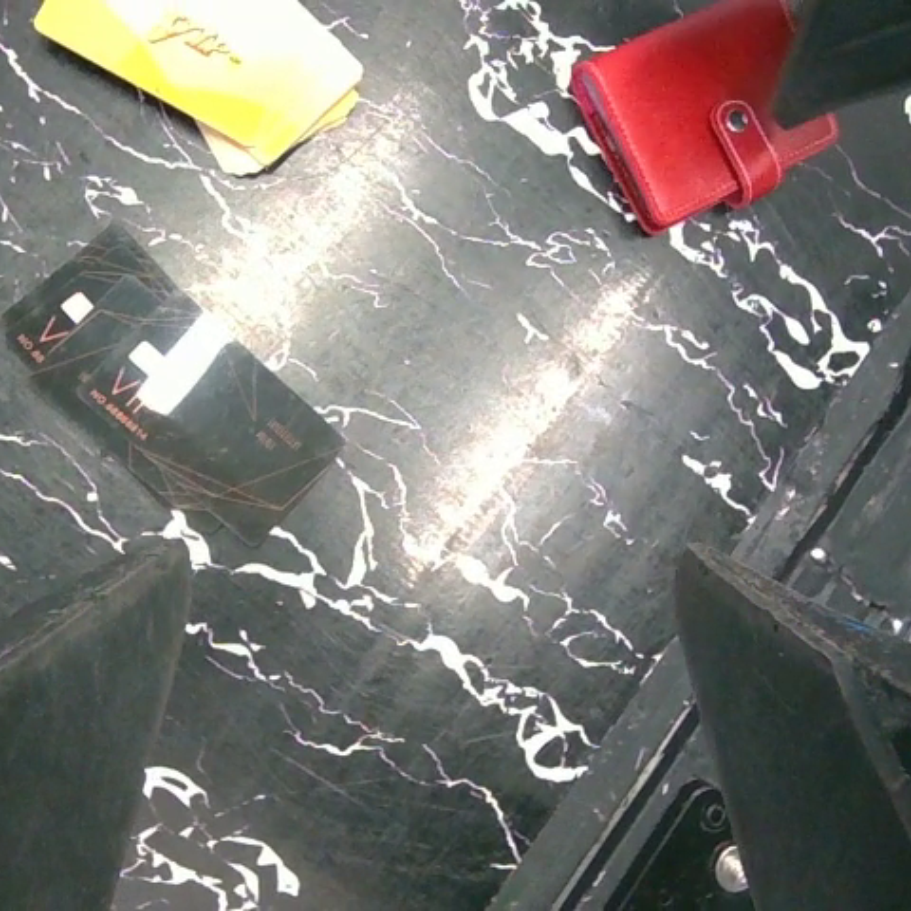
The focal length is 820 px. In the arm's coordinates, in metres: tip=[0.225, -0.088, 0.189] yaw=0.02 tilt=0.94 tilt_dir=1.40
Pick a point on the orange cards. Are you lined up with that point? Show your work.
Orange cards: at (202, 57)
Going straight down, the gripper lands at: (319, 527)
Error right in the image ≈ -0.047 m
Error up in the image ≈ 0.173 m
Image right, in the arm's axes = (cos(yaw), sin(yaw)) = (cos(0.02), sin(0.02)) = (1.000, 0.020)
Image up, in the arm's axes = (-sin(yaw), cos(yaw)) = (-0.020, 1.000)
Move = error right · image right + error up · image up = -0.047 · (1.000, 0.020) + 0.173 · (-0.020, 1.000) = (-0.050, 0.172) m
New position = tip + move = (0.225, -0.088) + (-0.050, 0.172) = (0.175, 0.084) m
Distance to move = √((-0.050)² + 0.172²) = 0.179 m
Lined up (within 0.02 m)? 0.179 ≥ 0.02, so no
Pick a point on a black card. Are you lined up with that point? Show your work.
Black card: at (173, 409)
Going straight down, the gripper lands at: (319, 527)
Error right in the image ≈ -0.054 m
Error up in the image ≈ 0.043 m
Image right, in the arm's axes = (cos(yaw), sin(yaw)) = (cos(0.02), sin(0.02)) = (1.000, 0.020)
Image up, in the arm's axes = (-sin(yaw), cos(yaw)) = (-0.020, 1.000)
Move = error right · image right + error up · image up = -0.054 · (1.000, 0.020) + 0.043 · (-0.020, 1.000) = (-0.055, 0.042) m
New position = tip + move = (0.225, -0.088) + (-0.055, 0.042) = (0.170, -0.046) m
Distance to move = √((-0.055)² + 0.042²) = 0.069 m
Lined up (within 0.02 m)? 0.069 ≥ 0.02, so no
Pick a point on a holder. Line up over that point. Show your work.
Holder: at (686, 114)
Going straight down, the gripper lands at: (319, 527)
Error right in the image ≈ 0.147 m
Error up in the image ≈ 0.171 m
Image right, in the arm's axes = (cos(yaw), sin(yaw)) = (cos(0.02), sin(0.02)) = (1.000, 0.020)
Image up, in the arm's axes = (-sin(yaw), cos(yaw)) = (-0.020, 1.000)
Move = error right · image right + error up · image up = 0.147 · (1.000, 0.020) + 0.171 · (-0.020, 1.000) = (0.144, 0.174) m
New position = tip + move = (0.225, -0.088) + (0.144, 0.174) = (0.369, 0.086) m
Distance to move = √(0.144² + 0.174²) = 0.226 m
Lined up already (within 0.02 m)? 0.226 ≥ 0.02, so no
